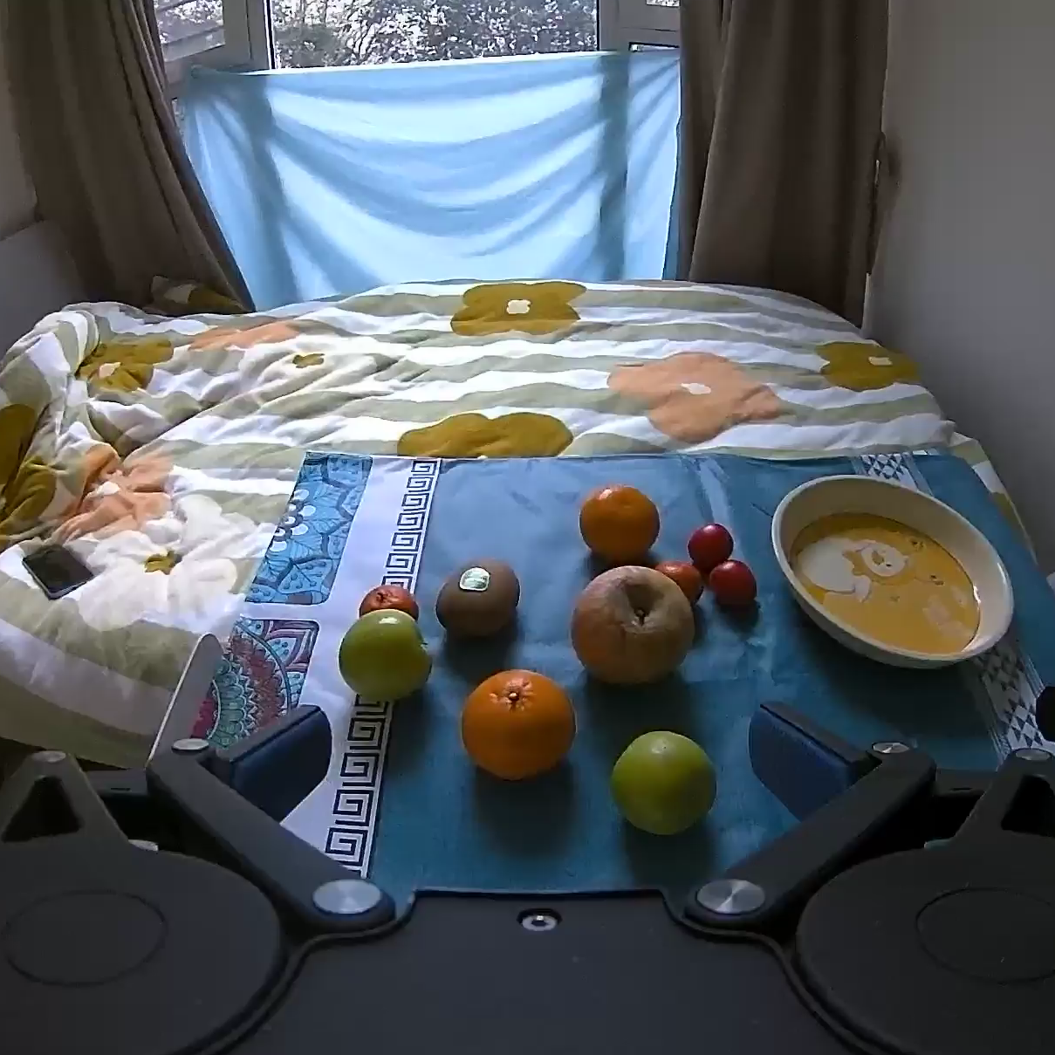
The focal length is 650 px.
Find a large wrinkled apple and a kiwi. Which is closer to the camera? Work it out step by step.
Large wrinkled apple: at (632, 626), depth ≈ 35.7 cm
Kiwi: at (477, 598), depth ≈ 40.6 cm
Compare the depths: 35.7 < 40.6
Closer to the camera: large wrinkled apple
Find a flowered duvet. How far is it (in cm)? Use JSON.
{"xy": [464, 366], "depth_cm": 112.5}
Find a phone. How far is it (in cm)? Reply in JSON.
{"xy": [56, 569], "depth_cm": 74.9}
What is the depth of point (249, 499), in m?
0.873
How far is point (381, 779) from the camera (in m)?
0.347
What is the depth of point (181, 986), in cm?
4.2
